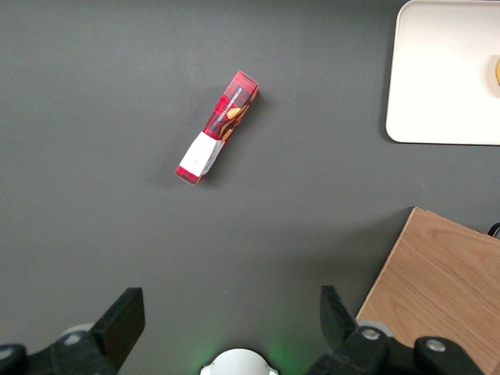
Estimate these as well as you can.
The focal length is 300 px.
- Would the test x < width / 2 evaluate to true for the cream tray at (445, 70)?
- No
- Which side, left or right, should the arm veer to avoid clipping the cream tray at (445, 70)?
- Left
